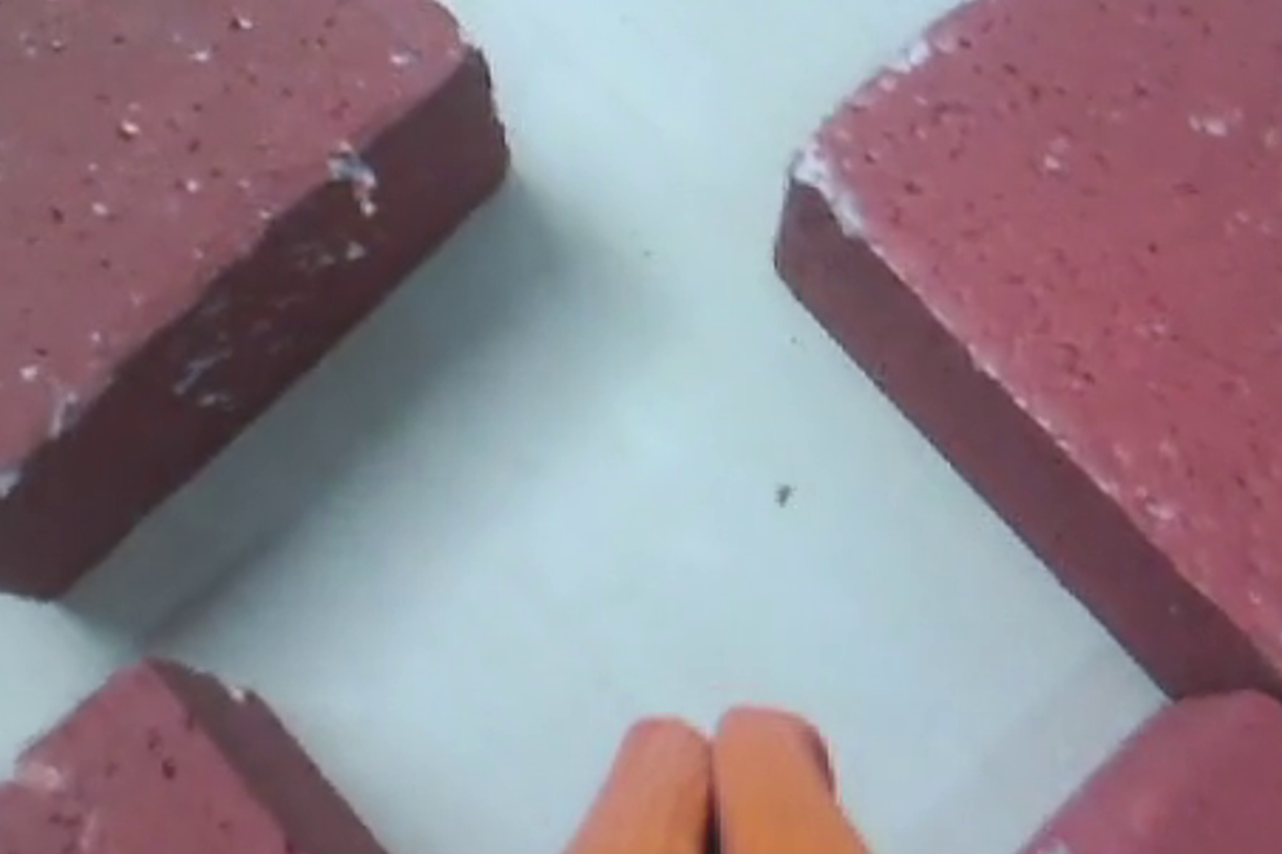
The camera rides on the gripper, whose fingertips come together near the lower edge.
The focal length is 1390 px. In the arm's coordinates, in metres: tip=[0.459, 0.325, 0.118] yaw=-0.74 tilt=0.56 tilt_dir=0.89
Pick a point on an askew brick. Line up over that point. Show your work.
Askew brick: at (151, 123)
Going straight down, the gripper lands at: (728, 782)
Error right in the image ≈ -0.090 m
Error up in the image ≈ 0.097 m
Image right, in the arm's axes = (cos(yaw), sin(yaw)) = (cos(-0.74), sin(-0.74)) = (0.738, -0.674)
Image up, in the arm's axes = (-sin(yaw), cos(yaw)) = (0.674, 0.738)
Move = error right × image right + error up × image up = -0.090 × (0.738, -0.674) + 0.097 × (0.674, 0.738) = (-0.001, 0.132) m
New position = tip + move = (0.459, 0.325) + (-0.001, 0.132) = (0.458, 0.457) m
Length of the move = √((-0.001)² + 0.132²) = 0.132 m
Lined up before the move (within 0.02 m)? 0.132 ≥ 0.02, so no
